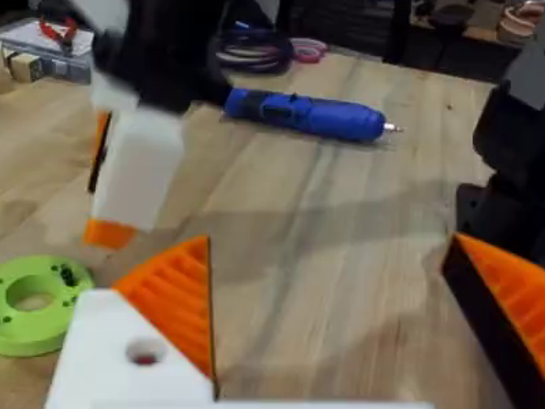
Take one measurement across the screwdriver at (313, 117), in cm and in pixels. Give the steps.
Actual size ~ 4.3 cm
Edges: (311, 133), (316, 98)
Apparent size = sqrt((316 - 311)**2 + (133 - 98)**2) = 35 px
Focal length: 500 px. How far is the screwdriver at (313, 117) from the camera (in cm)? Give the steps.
Distance = focal length * actual size / apparent size = 500 * 4.3 / 35 = 61.4 cm
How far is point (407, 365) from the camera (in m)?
0.358
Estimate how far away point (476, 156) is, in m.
0.624
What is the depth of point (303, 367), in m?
0.350
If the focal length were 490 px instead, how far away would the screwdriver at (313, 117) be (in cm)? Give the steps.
Distance = focal length * actual size / apparent size = 490 * 4.3 / 35 = 60.2 cm
